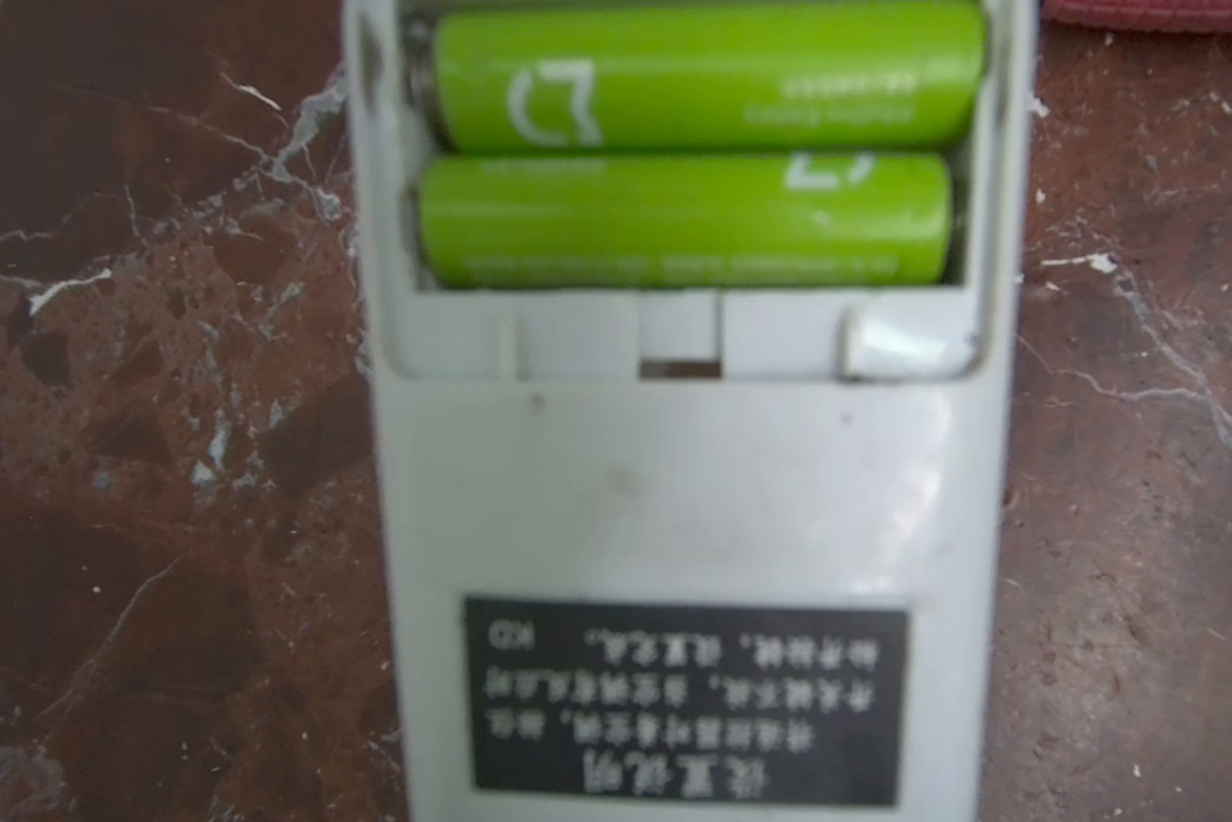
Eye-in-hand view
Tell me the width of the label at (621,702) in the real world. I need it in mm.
16
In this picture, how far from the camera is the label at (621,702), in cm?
5.5
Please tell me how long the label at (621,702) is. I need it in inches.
1.4
